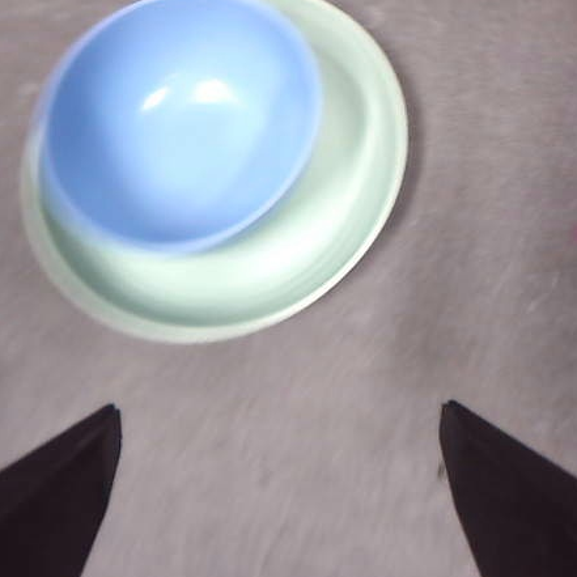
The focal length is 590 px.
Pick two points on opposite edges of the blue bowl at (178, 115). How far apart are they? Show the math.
Actual size ≈ 13.8 cm
Opposite edges: (52, 79), (309, 156)
Size in pixels = √((309 − 52)² + (156 − 79)²) = 268 px
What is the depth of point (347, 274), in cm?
30.5
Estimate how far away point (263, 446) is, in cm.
28.7
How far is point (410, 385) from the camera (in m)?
0.285
